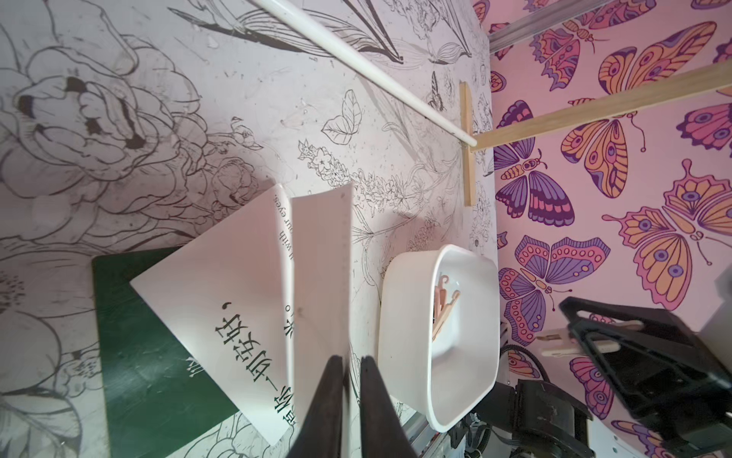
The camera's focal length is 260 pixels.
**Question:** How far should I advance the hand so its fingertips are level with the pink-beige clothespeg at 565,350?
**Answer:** Around 10.5 cm to go.

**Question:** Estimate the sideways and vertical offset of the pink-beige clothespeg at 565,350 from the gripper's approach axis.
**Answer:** Go 20.2 cm right and 12.4 cm down.

